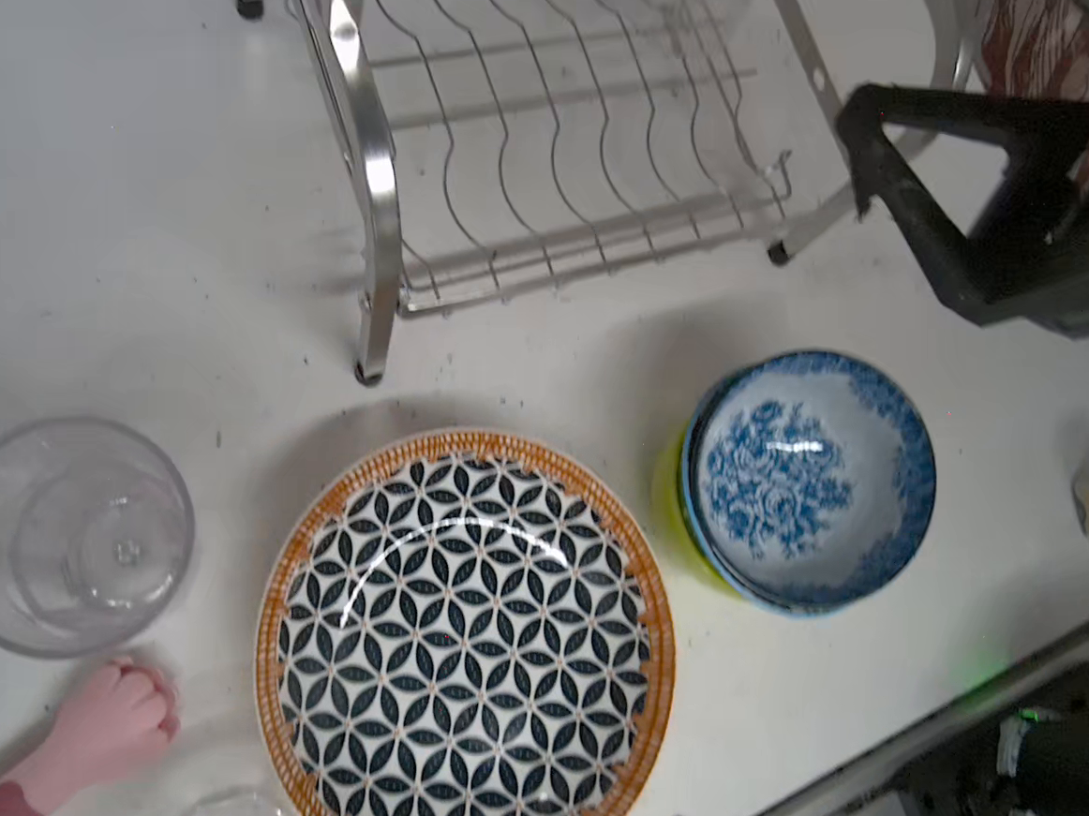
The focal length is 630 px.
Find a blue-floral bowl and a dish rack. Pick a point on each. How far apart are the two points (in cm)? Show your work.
Blue-floral bowl: pixel (809, 467), depth ≈ 35.1 cm
Dish rack: pixel (559, 136), depth ≈ 42.3 cm
Gap in the image plane ≈ 24.4 cm
Depth gap = 42.3 - 35.1 = 7.2 cm
Distance = √(gap in the image plane² + depth gap²) = √(24.4² + 7.2²) = 25.4 cm
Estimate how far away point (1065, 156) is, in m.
0.208
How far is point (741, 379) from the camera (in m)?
0.313
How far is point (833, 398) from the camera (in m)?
0.331
